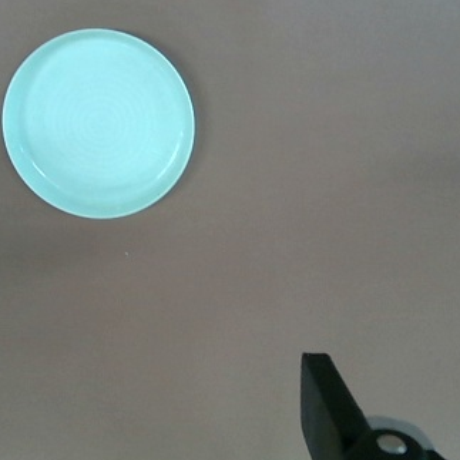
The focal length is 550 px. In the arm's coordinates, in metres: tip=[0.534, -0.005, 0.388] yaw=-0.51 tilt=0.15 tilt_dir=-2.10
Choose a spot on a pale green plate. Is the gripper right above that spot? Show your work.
Pale green plate: pixel (98, 123)
Spot straight below the gripper: (165, 125)
Error right in the image ≈ -0.066 m
Error up in the image ≈ 0.003 m
Image right, in the arm's axes = (cos(yaw), sin(yaw)) = (cos(-0.51), sin(-0.51)) = (0.873, -0.488)
Image up, in the arm's axes = (-sin(yaw), cos(yaw)) = (0.488, 0.873)
Move = error right · image right + error up · image up = -0.066 · (0.873, -0.488) + 0.003 · (0.488, 0.873) = (-0.056, 0.035) m
Goal = tip + move = (0.534, -0.005) + (-0.056, 0.035) = (0.478, 0.030) m
Length of the move = √((-0.056)² + 0.035²) = 0.066 m
Lined up (within 0.02 m)? 0.066 ≥ 0.02, so no
